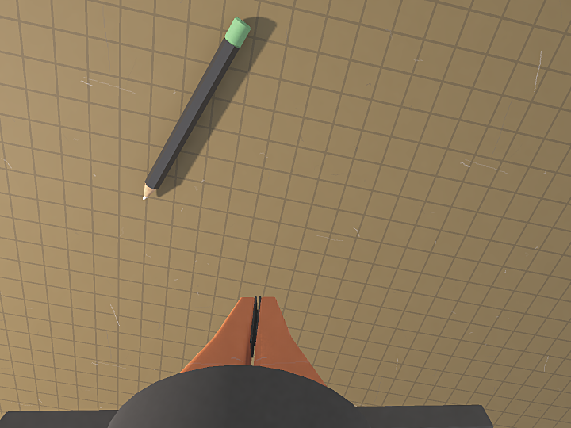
> To have my jaws aim straight at the pencil, which way in my camera view: up or down? Format: JSON
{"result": "up"}
> To have my jaws aim straight at the spot at pixel column 513, row 159, which way in my camera view: up or down? Format: JSON
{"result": "up"}
> To have my jaws aim straight at the spot at pixel column 221, row 120, which way in my camera view: up or down? Format: JSON
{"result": "up"}
> To get my fingers lined up with the pencil, which way and how far do I move sideways, in millimeters? Format: JSON Use signs: + is right.
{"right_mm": -36}
> How much does the wrist need to advance for the fingertips to be even with the pencil, in millimeters? Format: JSON
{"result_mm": 93}
> Is the spot at pixel column 46, row 215 positioned less than 400 mm from the arm's fingertips? Format: JSON
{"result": true}
